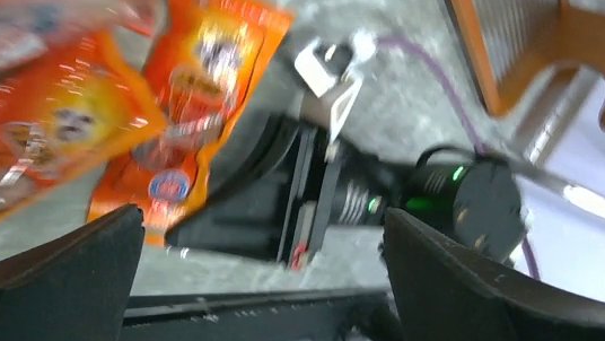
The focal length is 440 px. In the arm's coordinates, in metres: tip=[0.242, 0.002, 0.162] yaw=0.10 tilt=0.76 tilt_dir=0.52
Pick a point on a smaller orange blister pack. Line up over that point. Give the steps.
Smaller orange blister pack: pixel (73, 107)
Going straight down, the gripper lands at: (108, 91)
Error right in the image ≈ -0.018 m
Error up in the image ≈ -0.004 m
Image right, in the arm's axes = (cos(yaw), sin(yaw)) = (cos(0.10), sin(0.10)) = (0.995, 0.100)
Image up, in the arm's axes = (-sin(yaw), cos(yaw)) = (-0.100, 0.995)
Move = error right * image right + error up * image up = -0.018 * (0.995, 0.100) + (-0.004) * (-0.100, 0.995) = (-0.018, -0.006) m
Target = tip + move = (0.242, 0.002) + (-0.018, -0.006) = (0.224, -0.004) m
Distance to move = sqrt((-0.018)^2 + (-0.006)^2) = 0.019 m
Lined up before the move (within 0.02 m)? 0.019 < 0.02, so yes
